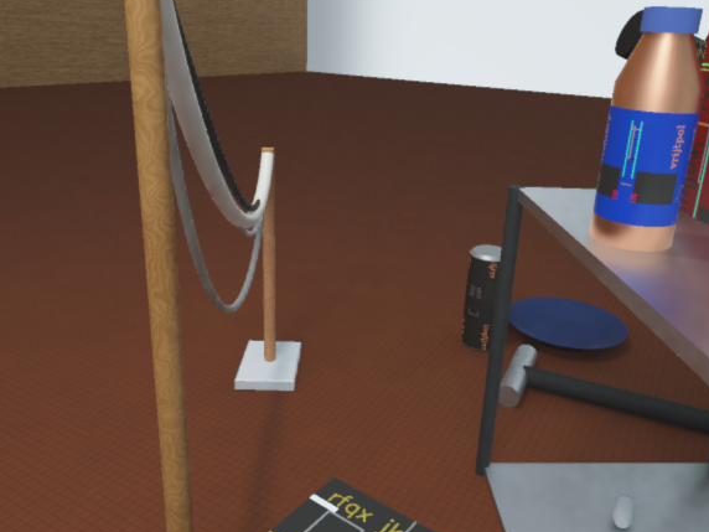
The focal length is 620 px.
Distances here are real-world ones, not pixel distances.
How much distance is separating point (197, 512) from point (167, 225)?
1.107ft

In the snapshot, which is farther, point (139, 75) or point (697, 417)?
point (697, 417)

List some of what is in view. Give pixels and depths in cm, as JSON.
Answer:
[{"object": "hammer", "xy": [612, 398], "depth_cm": 69.0}, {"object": "bottle", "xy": [650, 134], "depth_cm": 33.4}, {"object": "plate", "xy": [567, 324], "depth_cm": 89.7}, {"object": "can", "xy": [480, 297], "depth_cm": 79.2}]

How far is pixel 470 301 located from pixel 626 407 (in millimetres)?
222

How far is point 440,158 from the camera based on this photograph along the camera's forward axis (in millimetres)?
2062

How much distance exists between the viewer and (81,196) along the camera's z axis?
1.456m

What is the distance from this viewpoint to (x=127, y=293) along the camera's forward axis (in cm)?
96.0

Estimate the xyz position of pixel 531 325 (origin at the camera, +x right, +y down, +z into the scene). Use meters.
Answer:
(0.255, 0.085, 0.890)

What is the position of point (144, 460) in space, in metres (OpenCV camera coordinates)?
(-0.198, 0.184, 0.603)

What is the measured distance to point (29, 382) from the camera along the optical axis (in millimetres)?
723

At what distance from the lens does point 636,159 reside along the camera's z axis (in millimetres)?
342

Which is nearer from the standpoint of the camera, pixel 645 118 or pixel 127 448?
pixel 645 118

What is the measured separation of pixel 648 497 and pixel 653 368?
0.275 m

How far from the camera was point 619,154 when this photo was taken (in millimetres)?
348

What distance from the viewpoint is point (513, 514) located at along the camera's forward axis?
535 millimetres

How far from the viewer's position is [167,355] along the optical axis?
0.322m

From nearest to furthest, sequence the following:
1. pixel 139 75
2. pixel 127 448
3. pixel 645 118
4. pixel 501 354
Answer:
pixel 139 75, pixel 645 118, pixel 501 354, pixel 127 448

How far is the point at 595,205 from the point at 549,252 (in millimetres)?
863
